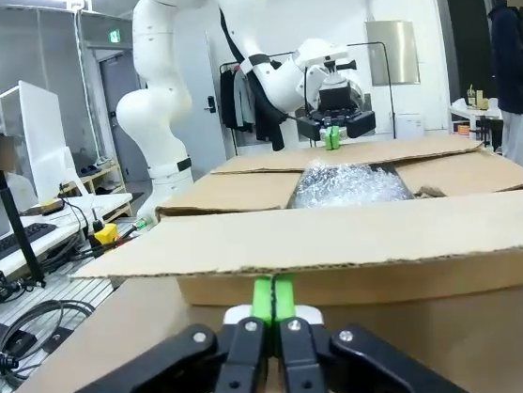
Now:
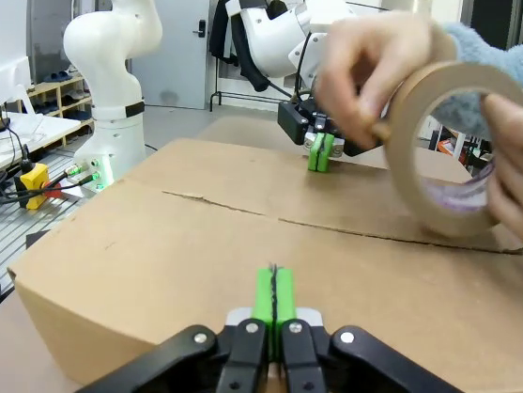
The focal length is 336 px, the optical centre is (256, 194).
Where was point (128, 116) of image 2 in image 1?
[180, 170]
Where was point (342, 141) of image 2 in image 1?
[345, 128]
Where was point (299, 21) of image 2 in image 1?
[297, 64]
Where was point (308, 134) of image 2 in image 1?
[321, 130]
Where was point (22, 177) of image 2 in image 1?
[96, 234]
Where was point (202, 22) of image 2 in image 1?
[210, 98]
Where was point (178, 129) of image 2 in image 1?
hidden
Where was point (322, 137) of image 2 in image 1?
[331, 128]
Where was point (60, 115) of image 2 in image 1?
hidden
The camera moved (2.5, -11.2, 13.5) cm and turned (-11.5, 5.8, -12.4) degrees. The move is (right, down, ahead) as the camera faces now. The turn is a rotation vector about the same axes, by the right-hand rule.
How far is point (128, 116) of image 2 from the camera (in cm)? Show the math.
Same point in image 1: (180, 170)
Lens distortion: too large to triangulate
Depth by eye: about 65.6 cm
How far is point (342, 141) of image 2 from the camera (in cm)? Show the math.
Same point in image 1: (345, 128)
Lens distortion: small
Corrected for the turn = (345, 128) rotated by (11.5, -5.8, 12.4) degrees = (333, 75)
Shift in y = 75 - 141 = -66 px
Pixels from centre = 75 - 194 = -119 px
Depth = (focal length * move down - pixels from centre * move ahead) / shift = (336 * (-11.2) - (-119) * 13.5) / (-66) = (-3763.2 - (-1606.5)) / (-66) = -2156.7 / (-66) = 32.7 cm
